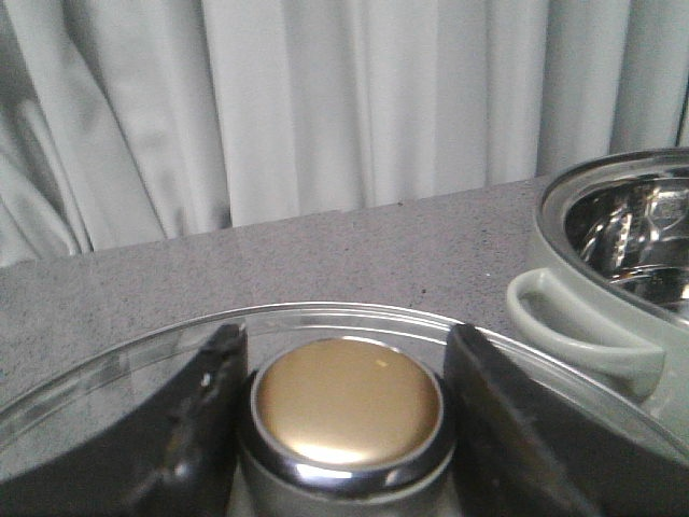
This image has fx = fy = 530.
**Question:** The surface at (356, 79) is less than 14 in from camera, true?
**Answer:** no

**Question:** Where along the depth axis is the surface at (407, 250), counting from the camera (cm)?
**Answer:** around 55.3 cm

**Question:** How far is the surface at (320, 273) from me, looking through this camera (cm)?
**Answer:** around 52.6 cm

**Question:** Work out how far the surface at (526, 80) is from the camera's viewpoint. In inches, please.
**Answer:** around 25.2 in

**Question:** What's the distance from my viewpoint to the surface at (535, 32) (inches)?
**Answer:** around 24.2 in

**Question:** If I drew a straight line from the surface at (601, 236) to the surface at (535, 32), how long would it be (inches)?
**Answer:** around 13.4 in

